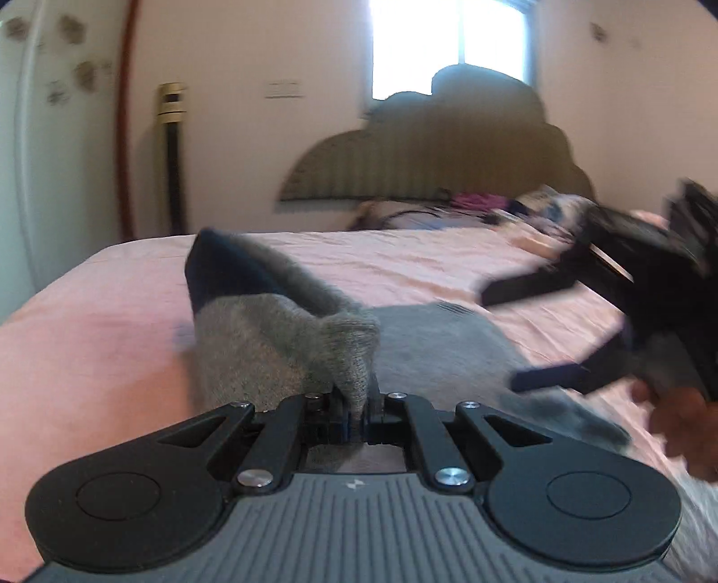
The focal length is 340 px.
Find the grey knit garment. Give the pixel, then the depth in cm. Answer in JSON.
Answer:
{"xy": [287, 341], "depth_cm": 14.1}

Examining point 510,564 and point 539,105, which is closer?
point 510,564

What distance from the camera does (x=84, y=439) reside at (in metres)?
0.164

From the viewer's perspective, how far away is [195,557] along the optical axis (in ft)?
0.121

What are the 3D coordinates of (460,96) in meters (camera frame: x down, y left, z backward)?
(-0.959, -0.507, -1.325)

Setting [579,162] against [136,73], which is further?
[579,162]

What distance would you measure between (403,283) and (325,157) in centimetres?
106.3

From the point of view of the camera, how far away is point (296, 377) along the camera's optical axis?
0.135 m

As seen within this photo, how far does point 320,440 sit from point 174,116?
4.182 ft

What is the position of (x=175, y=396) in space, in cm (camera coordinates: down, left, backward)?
(7.3, 13.4, -22.4)

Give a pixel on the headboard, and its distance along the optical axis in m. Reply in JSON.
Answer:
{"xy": [431, 162], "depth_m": 1.427}

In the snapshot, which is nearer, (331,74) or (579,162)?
(331,74)

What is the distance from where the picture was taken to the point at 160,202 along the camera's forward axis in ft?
3.536

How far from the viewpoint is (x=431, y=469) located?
0.062 metres

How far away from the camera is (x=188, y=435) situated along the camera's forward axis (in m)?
0.076

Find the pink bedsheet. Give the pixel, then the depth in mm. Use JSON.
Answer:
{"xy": [99, 341], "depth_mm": 276}

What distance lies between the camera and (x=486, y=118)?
1385 mm

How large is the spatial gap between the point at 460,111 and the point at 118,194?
158.1cm

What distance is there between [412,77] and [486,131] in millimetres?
442

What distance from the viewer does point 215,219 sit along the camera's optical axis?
1.331 m
